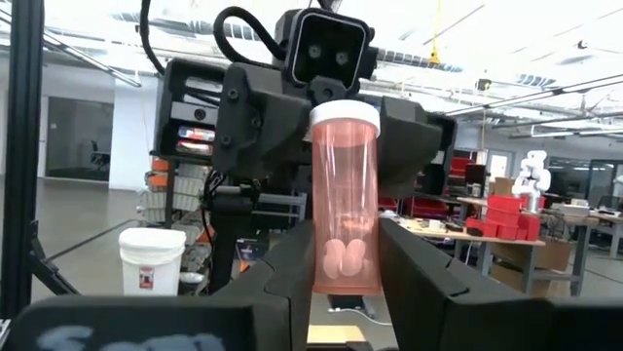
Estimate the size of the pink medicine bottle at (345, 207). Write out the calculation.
Physical span ≈ 6.1 cm
Endpoints: (345, 99), (346, 294)
Span in the image = √((346 − 345)² + (294 − 99)²) = 195 px
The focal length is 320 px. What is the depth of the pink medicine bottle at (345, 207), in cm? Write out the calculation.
Distance = focal length × physical span ÷ span in the image = 320 × 6.1 ÷ 195 = 10.0 cm
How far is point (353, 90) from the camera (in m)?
0.221
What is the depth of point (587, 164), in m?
5.021
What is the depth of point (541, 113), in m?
5.124
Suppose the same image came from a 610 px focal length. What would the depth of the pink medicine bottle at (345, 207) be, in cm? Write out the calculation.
Distance = focal length × physical span ÷ span in the image = 610 × 6.1 ÷ 195 = 19.1 cm
